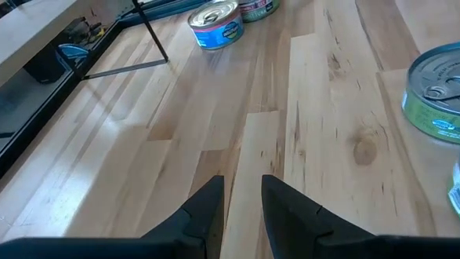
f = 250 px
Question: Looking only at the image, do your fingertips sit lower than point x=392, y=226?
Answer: No

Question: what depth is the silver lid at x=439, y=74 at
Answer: 19.8 centimeters

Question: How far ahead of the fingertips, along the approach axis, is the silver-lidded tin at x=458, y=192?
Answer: 3.7 centimeters

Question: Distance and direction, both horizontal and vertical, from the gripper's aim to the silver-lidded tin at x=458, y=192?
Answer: 13.3 centimeters right and 2.5 centimeters down

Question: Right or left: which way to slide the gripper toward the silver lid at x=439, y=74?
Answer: Right

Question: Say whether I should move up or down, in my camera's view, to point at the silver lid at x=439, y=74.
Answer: Up

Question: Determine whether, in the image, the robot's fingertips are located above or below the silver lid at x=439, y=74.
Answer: Below

